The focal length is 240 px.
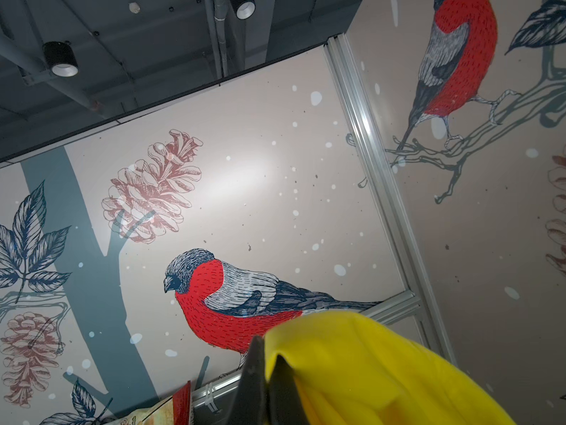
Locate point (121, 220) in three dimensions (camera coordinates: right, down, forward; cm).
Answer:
(-33.0, 1.5, 46.7)

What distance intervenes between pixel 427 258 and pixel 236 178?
41.0 centimetres

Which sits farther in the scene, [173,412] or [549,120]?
[173,412]

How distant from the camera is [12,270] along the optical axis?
43.1 centimetres

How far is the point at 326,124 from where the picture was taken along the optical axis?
521 mm

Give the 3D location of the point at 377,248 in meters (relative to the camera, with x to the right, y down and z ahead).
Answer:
(0.205, 0.074, 0.542)

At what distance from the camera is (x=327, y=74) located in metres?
0.52

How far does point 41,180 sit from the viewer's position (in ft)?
1.44

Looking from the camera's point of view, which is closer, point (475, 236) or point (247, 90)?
point (475, 236)

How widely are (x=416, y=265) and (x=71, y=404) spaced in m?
0.74

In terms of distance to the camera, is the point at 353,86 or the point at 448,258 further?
the point at 353,86

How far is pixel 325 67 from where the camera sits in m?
0.52

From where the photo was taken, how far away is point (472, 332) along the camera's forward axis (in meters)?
0.45

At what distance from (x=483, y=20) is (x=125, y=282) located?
2.132 ft

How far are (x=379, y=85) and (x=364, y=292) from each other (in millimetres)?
389

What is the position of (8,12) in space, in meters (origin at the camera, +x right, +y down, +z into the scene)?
(-1.976, -1.347, 1.572)

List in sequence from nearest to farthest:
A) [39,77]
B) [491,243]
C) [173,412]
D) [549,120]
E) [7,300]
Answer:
[549,120] < [491,243] < [173,412] < [7,300] < [39,77]

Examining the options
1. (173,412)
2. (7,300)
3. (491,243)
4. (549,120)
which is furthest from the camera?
(7,300)

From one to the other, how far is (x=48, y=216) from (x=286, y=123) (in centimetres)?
51.1

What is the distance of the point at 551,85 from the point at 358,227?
34.4cm

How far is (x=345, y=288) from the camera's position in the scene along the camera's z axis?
0.54m

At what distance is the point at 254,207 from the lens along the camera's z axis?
0.51 metres

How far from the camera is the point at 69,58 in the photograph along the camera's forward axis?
1.55 metres
